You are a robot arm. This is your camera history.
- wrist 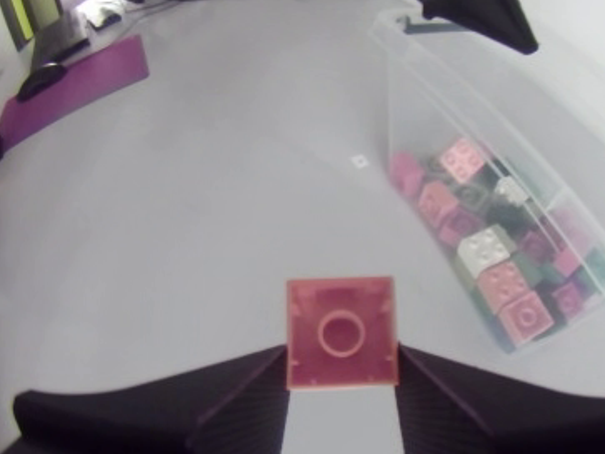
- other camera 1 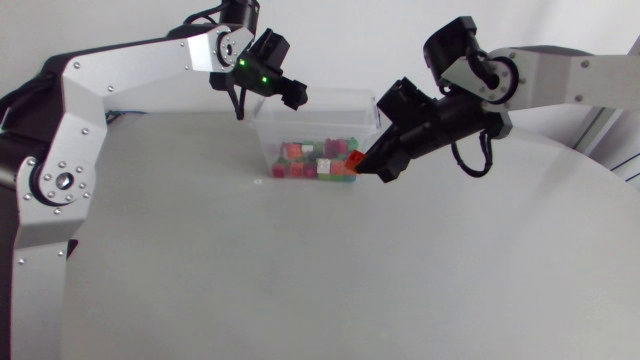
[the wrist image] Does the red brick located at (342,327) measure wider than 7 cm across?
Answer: no
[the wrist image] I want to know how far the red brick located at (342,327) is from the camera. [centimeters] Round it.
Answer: around 10 cm
